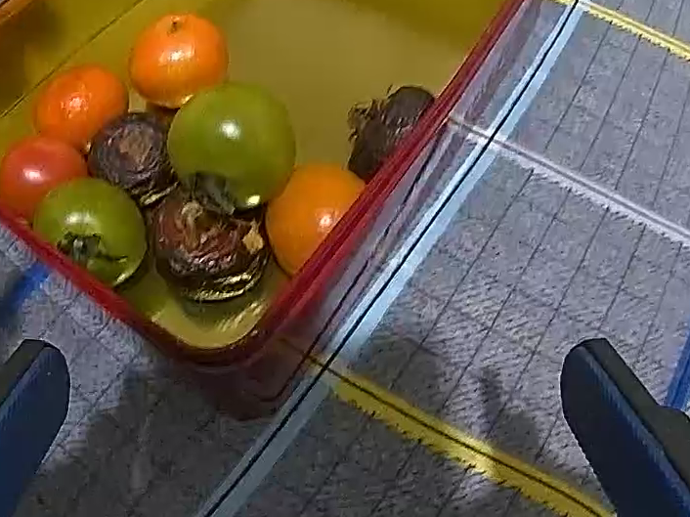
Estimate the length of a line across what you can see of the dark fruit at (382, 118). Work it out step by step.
True size ≈ 3.1 cm
Opposite edges: (347, 162), (408, 86)
Apparent size = sqrt((408 - 347)^2 + (162 - 86)^2) = 97 px
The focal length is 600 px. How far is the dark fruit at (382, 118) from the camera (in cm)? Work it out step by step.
Distance from the camera = focal length * true size / apparent size = 600 * 3.1 / 97 = 19.2 cm
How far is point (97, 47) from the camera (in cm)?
26.8
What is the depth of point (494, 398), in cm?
16.4
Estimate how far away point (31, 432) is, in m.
0.08
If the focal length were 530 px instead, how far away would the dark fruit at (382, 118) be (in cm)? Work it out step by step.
Distance from the camera = focal length * true size / apparent size = 530 * 3.1 / 97 = 16.9 cm
